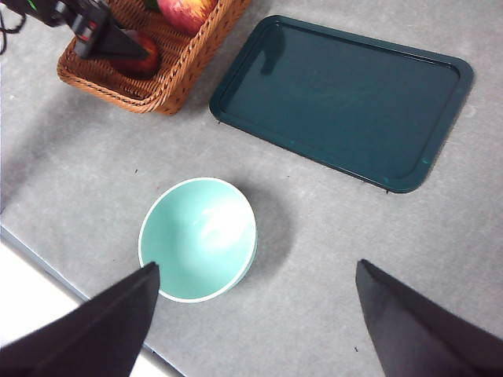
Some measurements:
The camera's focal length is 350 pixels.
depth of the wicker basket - 40.3 cm
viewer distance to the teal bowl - 39.3 cm
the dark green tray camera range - 39.1 cm
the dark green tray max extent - 26.7 cm
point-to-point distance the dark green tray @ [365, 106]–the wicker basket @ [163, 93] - 22.7 cm
